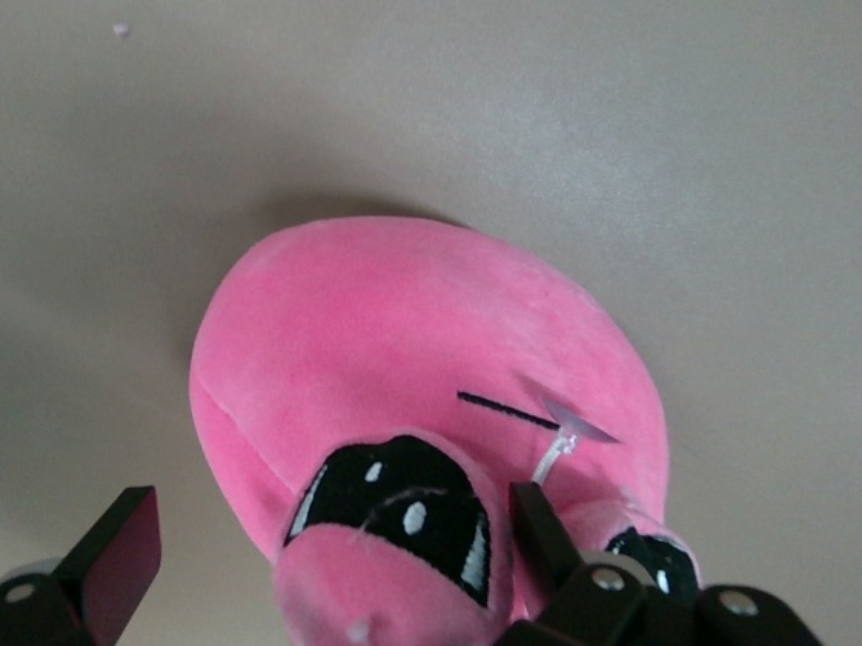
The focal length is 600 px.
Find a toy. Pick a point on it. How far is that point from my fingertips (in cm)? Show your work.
Where the fingertips would meet: at (334, 496), depth ≈ 16.4 cm
Toy: at (392, 369), depth ≈ 17.8 cm
Forward = object depth − fingertip depth = 17.8 − 16.4 = 1.4 cm
Right of the fingertips ≈ 1.6 cm
Down from the fingertips ≈ -3.3 cm
Distance = √(forward² + right² + down²) = √(1.4² + 1.6² + (-3.3)²) = 3.9 cm
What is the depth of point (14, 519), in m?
0.321
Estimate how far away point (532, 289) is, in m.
0.232
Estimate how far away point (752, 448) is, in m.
0.286
